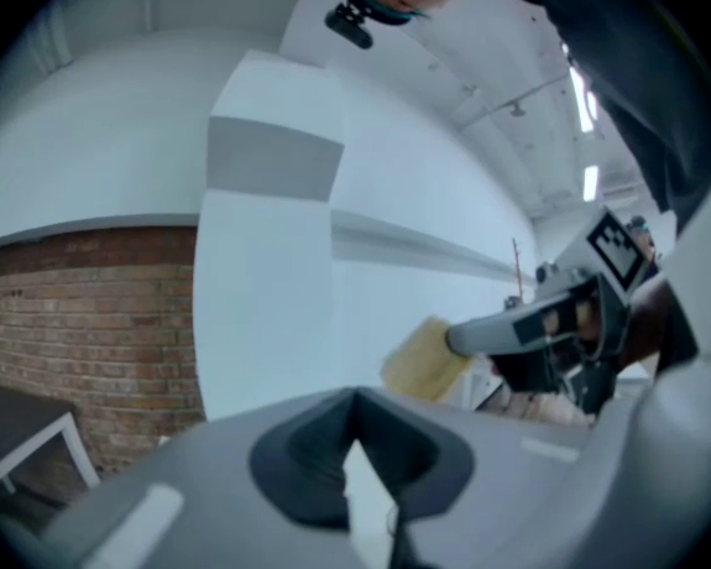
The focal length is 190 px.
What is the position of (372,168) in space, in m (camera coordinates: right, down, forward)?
(0.081, -0.539, 0.794)

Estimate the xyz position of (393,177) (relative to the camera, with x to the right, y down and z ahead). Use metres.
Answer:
(0.191, -0.536, 0.859)

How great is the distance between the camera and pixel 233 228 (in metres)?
0.460

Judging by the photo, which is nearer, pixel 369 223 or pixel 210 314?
pixel 210 314

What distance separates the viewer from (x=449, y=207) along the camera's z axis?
1.092m

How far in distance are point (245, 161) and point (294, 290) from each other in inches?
15.78

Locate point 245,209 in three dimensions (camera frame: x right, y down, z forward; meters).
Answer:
(-0.320, -0.223, 0.482)

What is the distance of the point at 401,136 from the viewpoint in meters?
0.965

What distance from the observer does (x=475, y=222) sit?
1.279 meters

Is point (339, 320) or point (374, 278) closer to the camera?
point (339, 320)

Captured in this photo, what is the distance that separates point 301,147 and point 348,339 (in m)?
0.716

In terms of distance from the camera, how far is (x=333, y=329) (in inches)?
22.59

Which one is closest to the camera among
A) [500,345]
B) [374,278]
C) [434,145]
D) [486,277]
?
[500,345]

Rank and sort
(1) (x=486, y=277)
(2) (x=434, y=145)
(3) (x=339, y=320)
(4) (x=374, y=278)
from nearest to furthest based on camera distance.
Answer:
(3) (x=339, y=320), (4) (x=374, y=278), (2) (x=434, y=145), (1) (x=486, y=277)

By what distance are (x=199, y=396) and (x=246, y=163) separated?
78.4 cm

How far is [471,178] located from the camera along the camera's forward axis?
4.638 feet

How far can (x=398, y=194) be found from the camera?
2.804ft

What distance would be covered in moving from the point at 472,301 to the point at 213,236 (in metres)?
1.657

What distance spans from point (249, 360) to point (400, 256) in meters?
0.852

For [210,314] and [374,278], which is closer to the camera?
[210,314]

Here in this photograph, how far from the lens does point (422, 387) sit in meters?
0.142

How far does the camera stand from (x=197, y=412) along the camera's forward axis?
1.513ft

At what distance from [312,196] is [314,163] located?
10.4 cm
